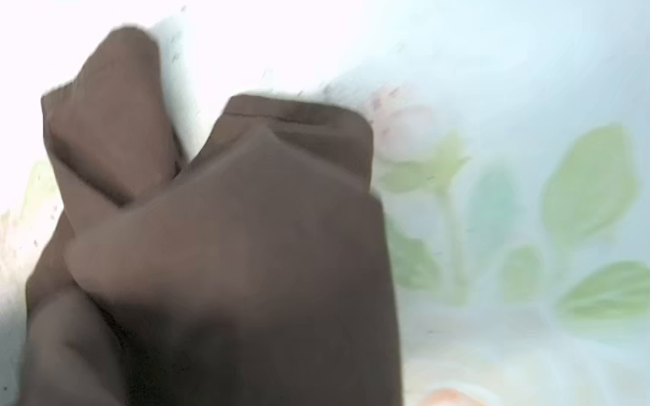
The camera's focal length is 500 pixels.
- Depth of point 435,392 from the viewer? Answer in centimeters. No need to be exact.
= 24
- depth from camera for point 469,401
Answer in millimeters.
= 235
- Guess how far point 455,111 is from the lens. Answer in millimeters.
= 281
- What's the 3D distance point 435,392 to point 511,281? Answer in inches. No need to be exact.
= 2
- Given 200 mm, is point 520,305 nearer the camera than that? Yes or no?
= no
